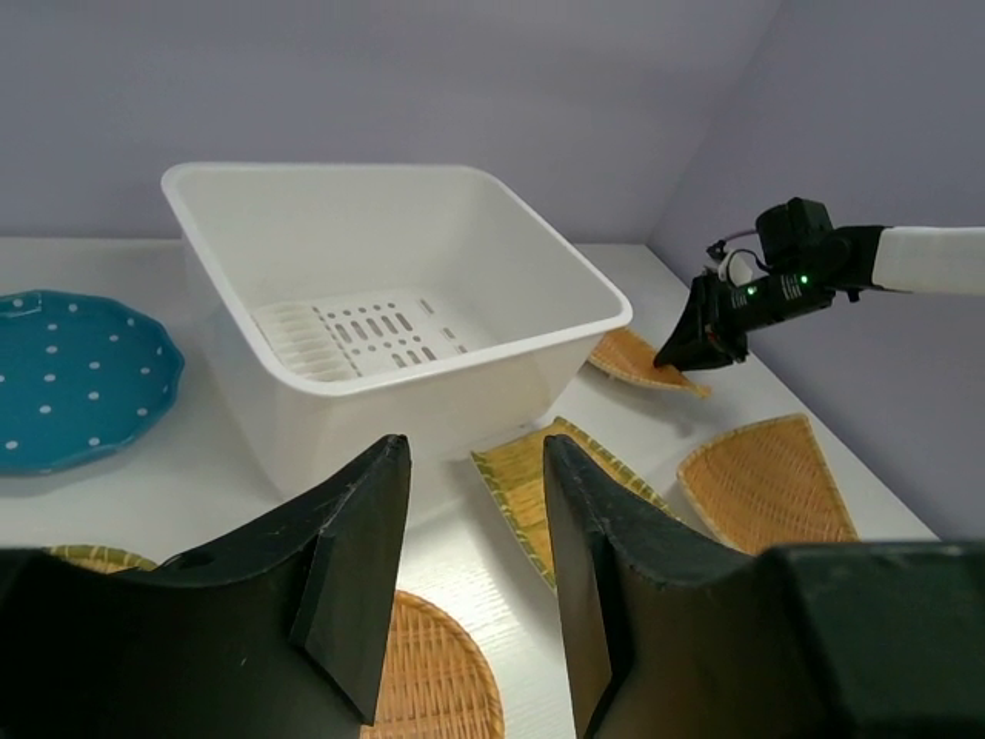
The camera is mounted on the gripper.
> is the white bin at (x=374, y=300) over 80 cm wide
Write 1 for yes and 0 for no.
0
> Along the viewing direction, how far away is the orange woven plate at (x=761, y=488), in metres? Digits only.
0.676
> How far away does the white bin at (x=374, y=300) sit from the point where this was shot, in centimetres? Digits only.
67.2
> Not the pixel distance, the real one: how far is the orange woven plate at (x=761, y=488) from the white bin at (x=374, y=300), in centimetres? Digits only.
48.3
